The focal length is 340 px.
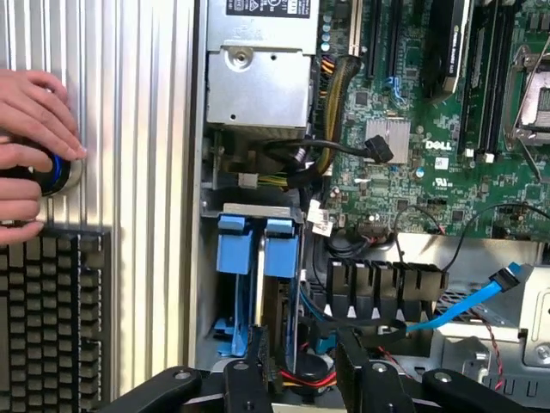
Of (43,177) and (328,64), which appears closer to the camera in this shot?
(328,64)

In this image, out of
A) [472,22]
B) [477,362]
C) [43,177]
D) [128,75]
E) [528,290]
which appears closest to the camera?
[477,362]

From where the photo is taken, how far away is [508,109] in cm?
34.0

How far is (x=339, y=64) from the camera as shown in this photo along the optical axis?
269 mm

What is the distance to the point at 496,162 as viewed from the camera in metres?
0.348

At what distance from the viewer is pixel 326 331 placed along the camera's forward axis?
0.636 feet

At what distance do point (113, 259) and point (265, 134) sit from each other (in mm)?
264

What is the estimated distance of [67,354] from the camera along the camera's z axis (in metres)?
0.384

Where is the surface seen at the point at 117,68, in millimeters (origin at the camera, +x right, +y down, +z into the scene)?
(-179, -162, 382)

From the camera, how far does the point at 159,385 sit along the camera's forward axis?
0.087 metres

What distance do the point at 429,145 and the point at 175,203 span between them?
28.5 centimetres

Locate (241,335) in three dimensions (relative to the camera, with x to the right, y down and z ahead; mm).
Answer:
(-26, 97, 261)

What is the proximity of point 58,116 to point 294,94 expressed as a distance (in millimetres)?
280

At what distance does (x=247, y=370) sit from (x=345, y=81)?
237mm

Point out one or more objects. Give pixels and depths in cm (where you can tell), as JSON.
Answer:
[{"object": "blue cable", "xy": [464, 305]}, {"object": "keyboard", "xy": [51, 317], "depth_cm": 37.7}, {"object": "disk", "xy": [261, 276], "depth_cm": 23.8}]

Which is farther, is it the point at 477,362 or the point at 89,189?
the point at 89,189

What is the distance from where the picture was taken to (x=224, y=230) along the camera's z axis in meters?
0.229

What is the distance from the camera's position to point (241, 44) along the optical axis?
20.5cm
